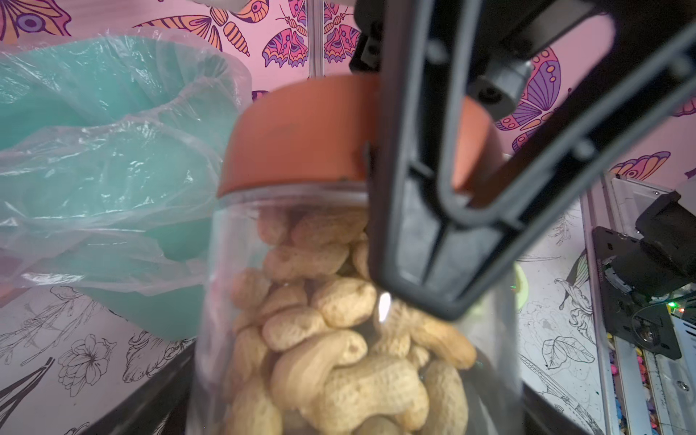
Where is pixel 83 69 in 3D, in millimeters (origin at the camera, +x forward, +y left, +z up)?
(258, 267, 142)

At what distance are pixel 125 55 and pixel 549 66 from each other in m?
0.73

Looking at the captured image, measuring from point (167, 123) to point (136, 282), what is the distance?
0.378 feet

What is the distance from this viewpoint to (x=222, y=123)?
198mm

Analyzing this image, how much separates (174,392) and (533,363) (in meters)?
0.40

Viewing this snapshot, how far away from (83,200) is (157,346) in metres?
0.26

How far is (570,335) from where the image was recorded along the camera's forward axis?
332 millimetres

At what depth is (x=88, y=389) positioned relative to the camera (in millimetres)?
278

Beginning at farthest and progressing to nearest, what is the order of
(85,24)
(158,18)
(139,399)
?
(158,18)
(85,24)
(139,399)

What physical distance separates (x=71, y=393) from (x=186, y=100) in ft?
1.13

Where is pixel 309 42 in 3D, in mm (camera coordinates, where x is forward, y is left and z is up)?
(712, 77, 465)

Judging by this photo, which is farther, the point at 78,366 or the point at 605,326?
the point at 605,326

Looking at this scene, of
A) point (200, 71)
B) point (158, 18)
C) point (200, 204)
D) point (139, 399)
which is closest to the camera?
point (139, 399)

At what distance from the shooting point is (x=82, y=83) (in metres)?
0.26

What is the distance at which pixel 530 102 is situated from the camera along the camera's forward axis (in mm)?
556

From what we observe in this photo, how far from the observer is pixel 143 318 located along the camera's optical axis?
0.25 m

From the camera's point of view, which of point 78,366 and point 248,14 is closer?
point 78,366

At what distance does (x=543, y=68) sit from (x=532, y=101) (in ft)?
0.21

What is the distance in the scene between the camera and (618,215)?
18.93 inches

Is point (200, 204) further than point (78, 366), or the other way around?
point (78, 366)

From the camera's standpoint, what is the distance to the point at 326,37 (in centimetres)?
70.4

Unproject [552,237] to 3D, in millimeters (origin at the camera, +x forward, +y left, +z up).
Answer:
(441, -391, -42)

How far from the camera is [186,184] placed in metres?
0.17
